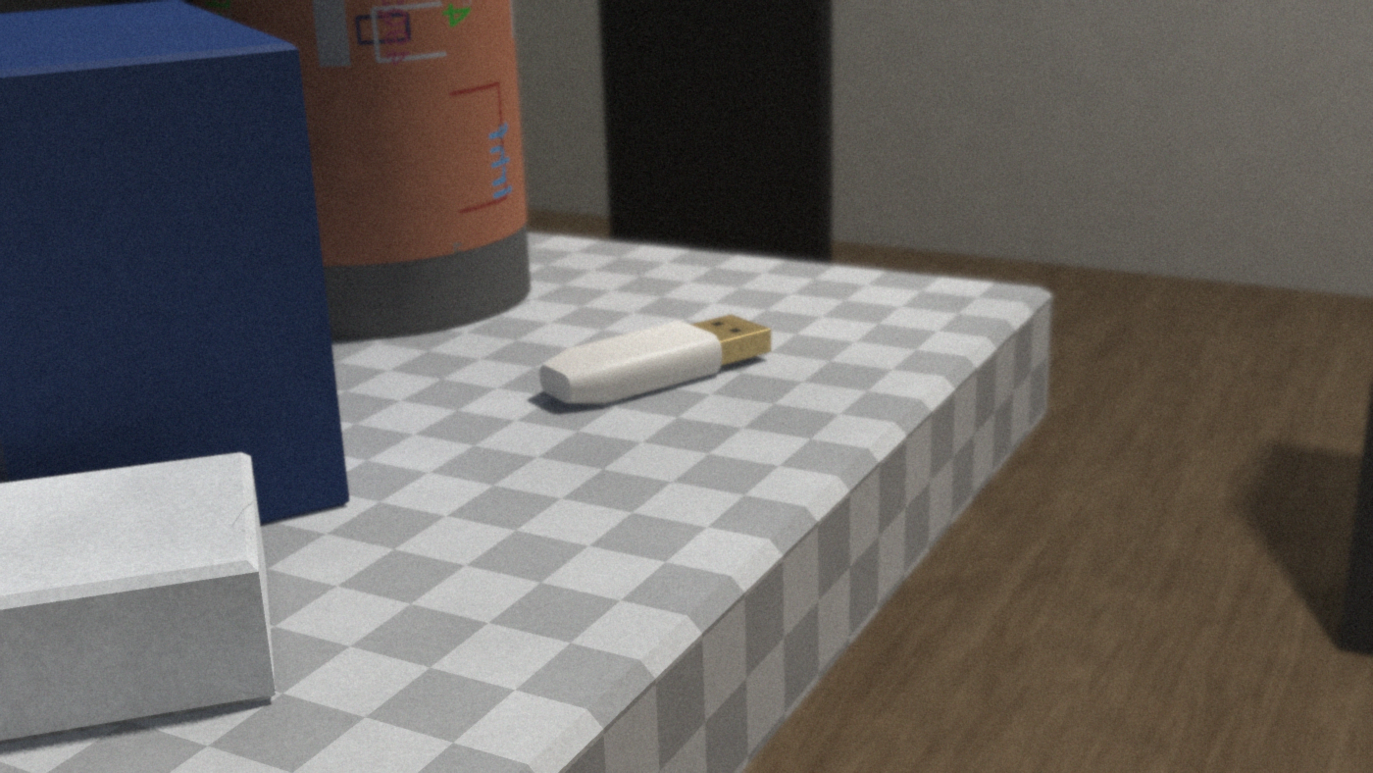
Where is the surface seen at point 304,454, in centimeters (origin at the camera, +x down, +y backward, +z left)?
(1.0, -22.2, 5.4)

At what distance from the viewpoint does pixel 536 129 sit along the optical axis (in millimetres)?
3863

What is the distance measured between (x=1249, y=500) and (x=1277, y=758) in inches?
25.59

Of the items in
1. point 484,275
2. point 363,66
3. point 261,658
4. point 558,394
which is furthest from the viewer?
point 484,275

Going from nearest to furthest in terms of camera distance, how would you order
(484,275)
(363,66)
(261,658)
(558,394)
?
(261,658), (558,394), (363,66), (484,275)

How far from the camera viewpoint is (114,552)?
0.17m

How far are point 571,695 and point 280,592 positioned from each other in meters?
0.05

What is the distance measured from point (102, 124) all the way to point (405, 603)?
71 millimetres

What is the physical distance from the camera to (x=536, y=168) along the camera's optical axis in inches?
153.51

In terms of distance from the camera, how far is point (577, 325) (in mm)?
307

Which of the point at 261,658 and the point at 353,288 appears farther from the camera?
the point at 353,288

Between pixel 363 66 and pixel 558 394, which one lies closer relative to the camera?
pixel 558 394

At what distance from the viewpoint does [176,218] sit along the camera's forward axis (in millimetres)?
204

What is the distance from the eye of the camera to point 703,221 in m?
2.42

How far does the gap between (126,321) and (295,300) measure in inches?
0.88

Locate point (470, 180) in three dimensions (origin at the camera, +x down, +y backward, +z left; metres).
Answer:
(-0.040, -0.301, 0.042)

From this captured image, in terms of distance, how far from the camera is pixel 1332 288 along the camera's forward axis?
306.1 centimetres

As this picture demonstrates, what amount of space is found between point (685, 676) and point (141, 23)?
127 mm

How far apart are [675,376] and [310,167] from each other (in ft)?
0.27

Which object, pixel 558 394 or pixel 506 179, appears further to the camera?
pixel 506 179

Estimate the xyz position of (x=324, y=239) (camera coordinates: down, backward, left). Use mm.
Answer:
(-28, -295, 68)

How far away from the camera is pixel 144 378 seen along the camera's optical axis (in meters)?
0.21

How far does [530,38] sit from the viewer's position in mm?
3789
